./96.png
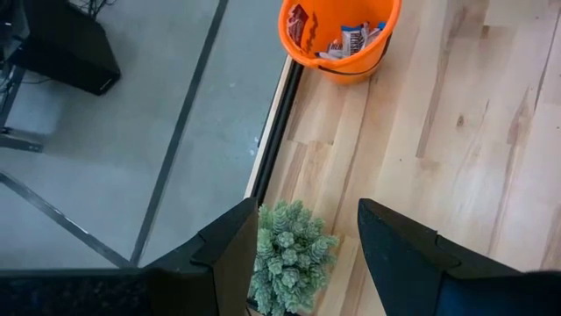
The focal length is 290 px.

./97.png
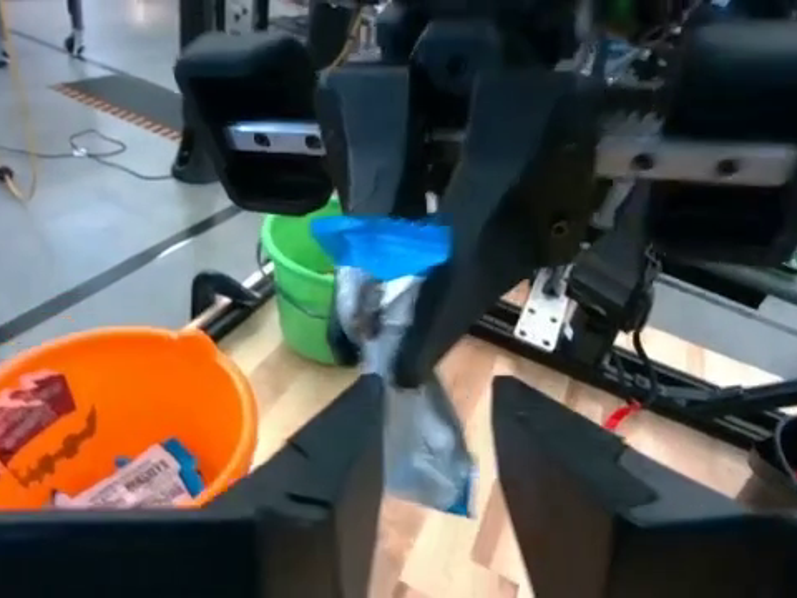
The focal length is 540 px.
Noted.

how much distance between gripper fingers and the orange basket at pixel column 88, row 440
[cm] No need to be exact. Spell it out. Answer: Thirty-eight centimetres.
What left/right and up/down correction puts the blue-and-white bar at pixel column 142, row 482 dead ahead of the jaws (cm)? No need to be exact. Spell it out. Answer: Left by nineteen centimetres, down by nineteen centimetres.
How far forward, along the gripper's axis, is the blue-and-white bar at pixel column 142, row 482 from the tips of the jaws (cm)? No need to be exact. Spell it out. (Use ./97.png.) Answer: Twenty-two centimetres.
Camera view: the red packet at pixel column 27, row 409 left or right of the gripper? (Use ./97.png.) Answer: Left.
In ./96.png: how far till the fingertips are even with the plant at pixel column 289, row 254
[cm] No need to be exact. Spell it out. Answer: Twenty centimetres.
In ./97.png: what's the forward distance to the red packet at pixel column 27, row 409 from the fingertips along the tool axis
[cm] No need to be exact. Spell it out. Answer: Twenty-one centimetres.
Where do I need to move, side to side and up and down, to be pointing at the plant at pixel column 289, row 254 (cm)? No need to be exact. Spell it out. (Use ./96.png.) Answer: Left by zero centimetres, down by eighteen centimetres.
